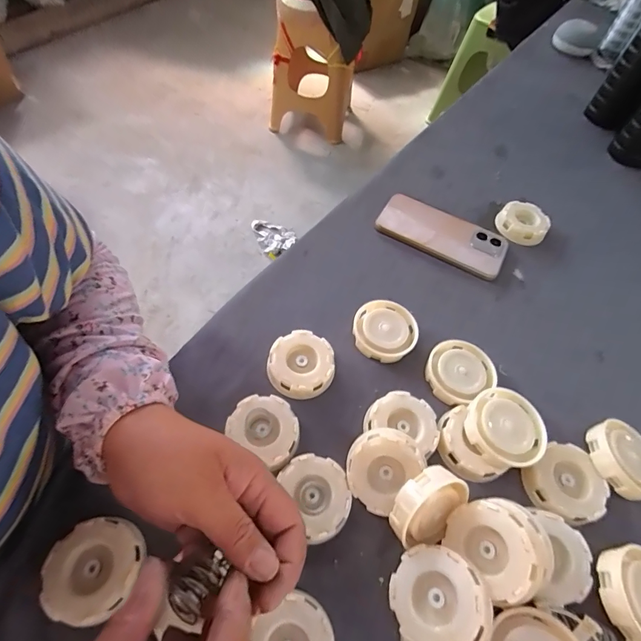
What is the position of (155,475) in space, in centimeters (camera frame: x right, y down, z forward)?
(-9.3, 8.7, 21.8)

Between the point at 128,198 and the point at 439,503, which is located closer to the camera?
the point at 439,503

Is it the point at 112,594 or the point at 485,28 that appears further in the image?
the point at 485,28

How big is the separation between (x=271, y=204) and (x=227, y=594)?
1.411 meters

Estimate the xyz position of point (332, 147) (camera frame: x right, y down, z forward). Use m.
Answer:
(0.054, -0.768, 1.698)

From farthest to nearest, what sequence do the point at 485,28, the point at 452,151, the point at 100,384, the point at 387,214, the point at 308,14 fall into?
the point at 485,28, the point at 308,14, the point at 452,151, the point at 387,214, the point at 100,384

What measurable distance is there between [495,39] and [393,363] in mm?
1709

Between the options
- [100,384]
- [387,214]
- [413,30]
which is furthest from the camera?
[413,30]

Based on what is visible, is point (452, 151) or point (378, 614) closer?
point (378, 614)

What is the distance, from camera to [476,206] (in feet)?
1.832

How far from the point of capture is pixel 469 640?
0.251m

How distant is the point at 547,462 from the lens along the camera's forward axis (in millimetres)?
344

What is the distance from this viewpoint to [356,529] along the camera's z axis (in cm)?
32.2

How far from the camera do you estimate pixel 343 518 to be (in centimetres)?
31.6

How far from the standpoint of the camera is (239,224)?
1.429m

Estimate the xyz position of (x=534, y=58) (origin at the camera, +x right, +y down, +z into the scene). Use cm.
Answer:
(48.3, -59.1, 86.4)

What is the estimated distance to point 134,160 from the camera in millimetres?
1552

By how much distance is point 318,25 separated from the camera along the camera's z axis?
1.379 metres

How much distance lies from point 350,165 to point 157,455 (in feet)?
5.153

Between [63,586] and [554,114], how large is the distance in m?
0.973

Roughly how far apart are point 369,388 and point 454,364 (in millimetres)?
89

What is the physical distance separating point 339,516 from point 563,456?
211mm

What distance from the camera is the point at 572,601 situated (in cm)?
29.6
